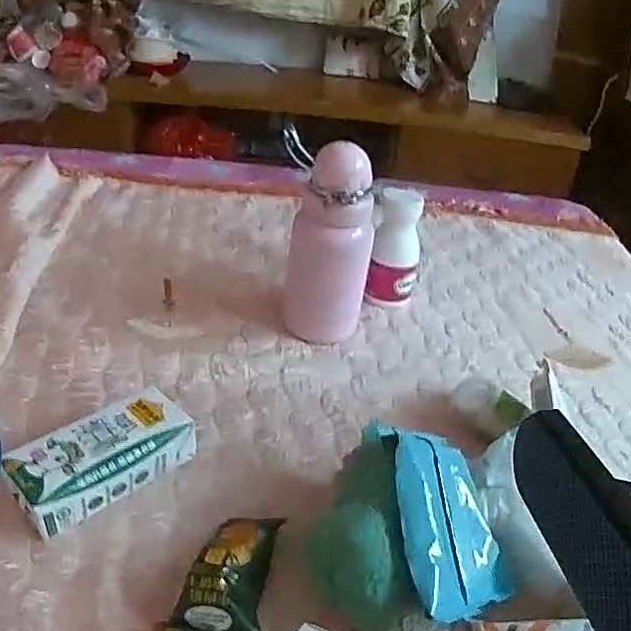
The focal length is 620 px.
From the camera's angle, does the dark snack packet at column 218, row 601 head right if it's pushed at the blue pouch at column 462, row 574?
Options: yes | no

yes

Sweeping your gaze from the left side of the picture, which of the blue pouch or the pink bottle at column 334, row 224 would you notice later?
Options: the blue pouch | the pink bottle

the blue pouch

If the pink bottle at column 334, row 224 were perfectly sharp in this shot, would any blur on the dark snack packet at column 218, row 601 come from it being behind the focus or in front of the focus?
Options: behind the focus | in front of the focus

in front of the focus

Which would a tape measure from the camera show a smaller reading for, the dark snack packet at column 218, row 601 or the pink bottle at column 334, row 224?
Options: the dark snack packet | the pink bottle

the dark snack packet

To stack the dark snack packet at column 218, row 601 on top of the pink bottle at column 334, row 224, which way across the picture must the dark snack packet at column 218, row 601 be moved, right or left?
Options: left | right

right

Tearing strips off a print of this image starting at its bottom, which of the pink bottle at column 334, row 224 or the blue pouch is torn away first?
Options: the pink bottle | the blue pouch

the blue pouch

